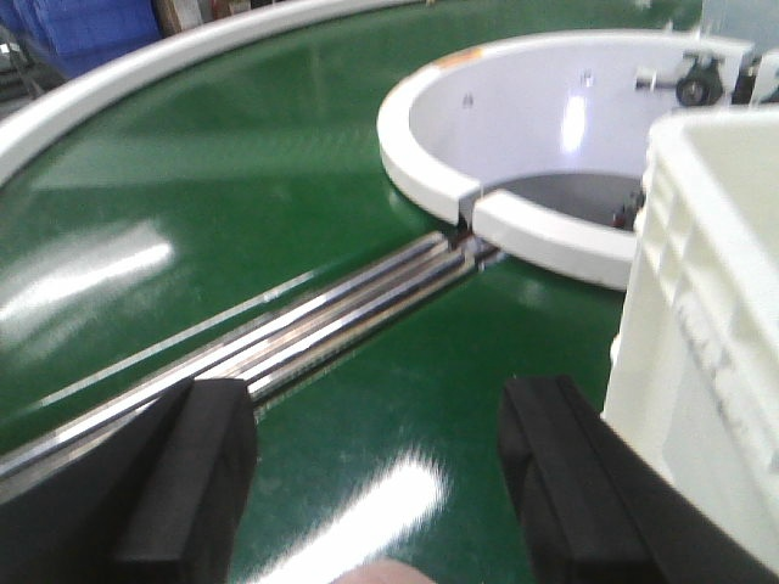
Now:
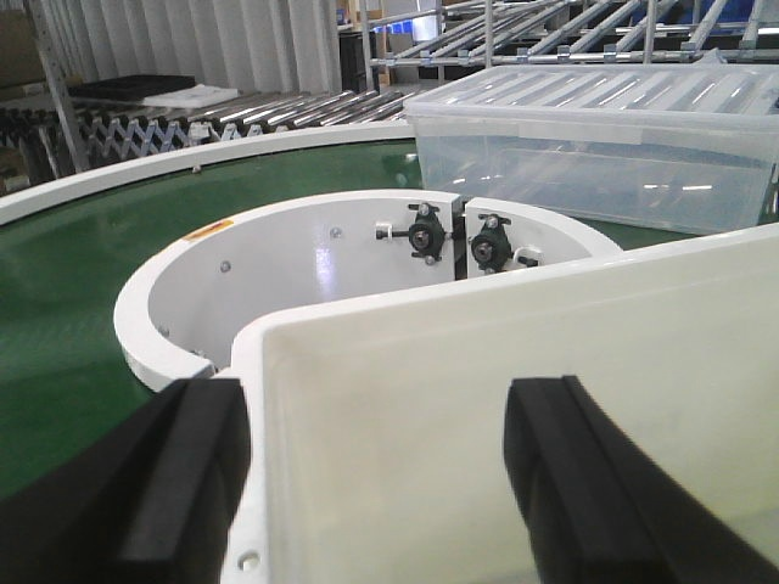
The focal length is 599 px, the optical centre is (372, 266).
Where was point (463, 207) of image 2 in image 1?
[755, 62]
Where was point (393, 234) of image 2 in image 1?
[657, 85]
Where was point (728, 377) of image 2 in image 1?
out of view
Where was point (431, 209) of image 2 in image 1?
[714, 62]
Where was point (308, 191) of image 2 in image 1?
[555, 30]
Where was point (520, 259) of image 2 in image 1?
out of view
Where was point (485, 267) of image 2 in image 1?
hidden
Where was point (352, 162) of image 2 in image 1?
[605, 1]
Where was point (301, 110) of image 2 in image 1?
out of view
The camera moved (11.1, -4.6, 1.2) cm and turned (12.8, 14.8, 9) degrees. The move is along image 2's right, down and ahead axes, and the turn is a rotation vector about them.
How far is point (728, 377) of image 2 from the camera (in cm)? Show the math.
Same point in image 1: out of view, so can't triangulate
Depth by eye ≈ 36.8 cm
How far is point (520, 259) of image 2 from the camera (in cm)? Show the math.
Same point in image 1: out of view, so can't triangulate
Depth by eye ≈ 89.7 cm
